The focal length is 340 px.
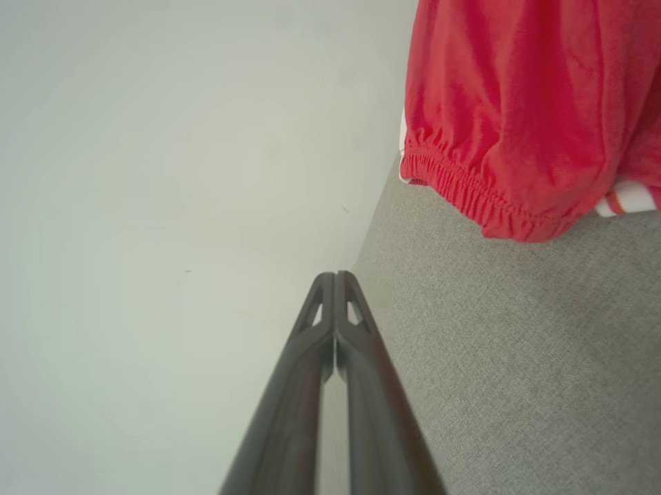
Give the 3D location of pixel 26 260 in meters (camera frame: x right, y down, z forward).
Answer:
(-0.435, 0.019, 0.489)

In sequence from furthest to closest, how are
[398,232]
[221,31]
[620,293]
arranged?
1. [221,31]
2. [398,232]
3. [620,293]

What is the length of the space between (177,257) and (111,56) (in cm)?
26.6

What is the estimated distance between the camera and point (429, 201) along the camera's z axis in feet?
1.051

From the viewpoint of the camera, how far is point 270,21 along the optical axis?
1.545ft

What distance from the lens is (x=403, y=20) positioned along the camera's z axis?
1.575ft

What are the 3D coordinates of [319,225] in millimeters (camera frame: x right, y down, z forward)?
(-17, -35, 546)

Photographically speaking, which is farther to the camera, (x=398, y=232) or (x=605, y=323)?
(x=398, y=232)

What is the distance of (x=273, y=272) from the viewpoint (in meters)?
0.559

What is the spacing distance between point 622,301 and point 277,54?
0.494 m

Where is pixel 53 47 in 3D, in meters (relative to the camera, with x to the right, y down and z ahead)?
(-0.326, -0.236, 0.413)

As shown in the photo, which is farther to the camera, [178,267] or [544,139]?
[178,267]

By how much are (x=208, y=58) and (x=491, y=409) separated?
508 mm

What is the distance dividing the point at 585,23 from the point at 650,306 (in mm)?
104

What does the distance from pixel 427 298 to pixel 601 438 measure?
0.517 ft

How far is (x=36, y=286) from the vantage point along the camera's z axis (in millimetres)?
502

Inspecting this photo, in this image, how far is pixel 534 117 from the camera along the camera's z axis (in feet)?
0.414

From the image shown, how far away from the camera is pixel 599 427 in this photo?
0.410 feet

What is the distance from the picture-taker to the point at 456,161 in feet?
0.571

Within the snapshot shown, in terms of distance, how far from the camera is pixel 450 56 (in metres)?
0.177

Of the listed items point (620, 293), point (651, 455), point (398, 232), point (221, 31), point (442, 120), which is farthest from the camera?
point (221, 31)

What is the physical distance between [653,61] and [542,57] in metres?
0.034

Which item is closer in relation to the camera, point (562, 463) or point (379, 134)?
point (562, 463)
